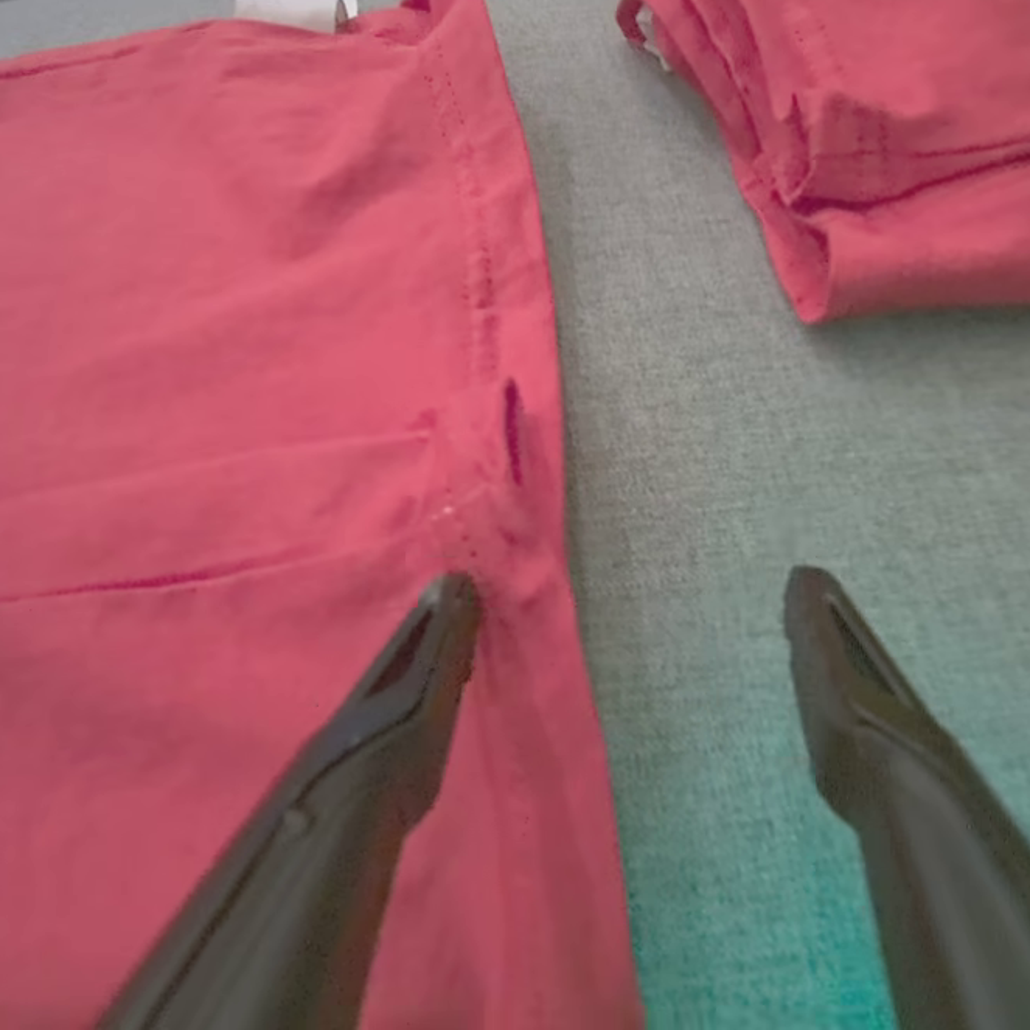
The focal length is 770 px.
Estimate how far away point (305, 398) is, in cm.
14.2
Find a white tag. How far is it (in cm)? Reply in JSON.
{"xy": [309, 10], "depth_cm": 20.0}
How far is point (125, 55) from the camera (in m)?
0.200
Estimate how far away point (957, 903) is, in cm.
6.2
